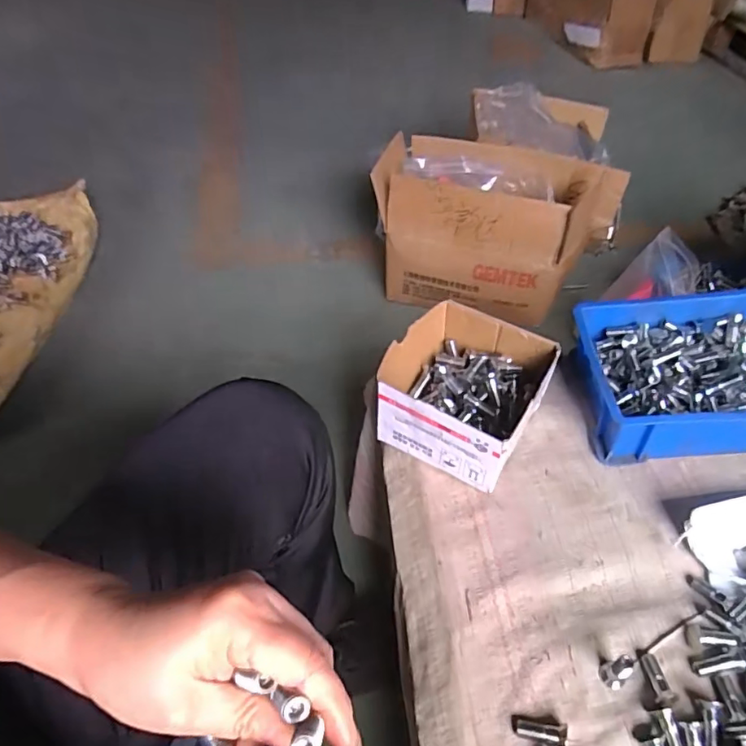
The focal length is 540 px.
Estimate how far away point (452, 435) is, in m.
0.499
